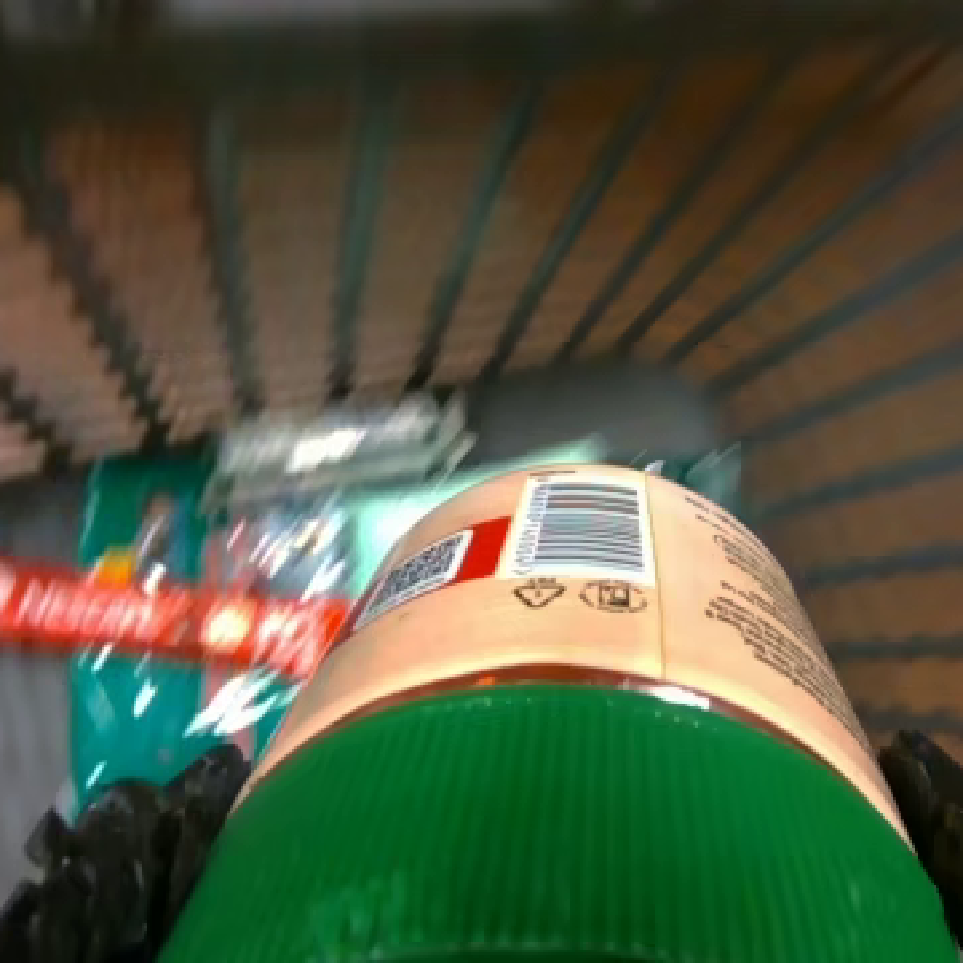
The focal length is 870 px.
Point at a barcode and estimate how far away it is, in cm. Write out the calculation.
Pixel: (584, 512)
Endpoints: (522, 525), (647, 530)
Span in the image = √((647 - 522)² + (530 - 525)²) = 125 px
Real span ≈ 1.4 cm
Depth = focal length · real span / span in the image = 870 · 1.4 / 125 = 9.7 cm
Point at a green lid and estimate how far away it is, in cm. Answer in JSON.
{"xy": [512, 819], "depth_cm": 6.2}
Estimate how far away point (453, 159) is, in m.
0.22
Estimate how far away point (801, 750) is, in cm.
7.3
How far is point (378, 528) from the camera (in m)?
0.37
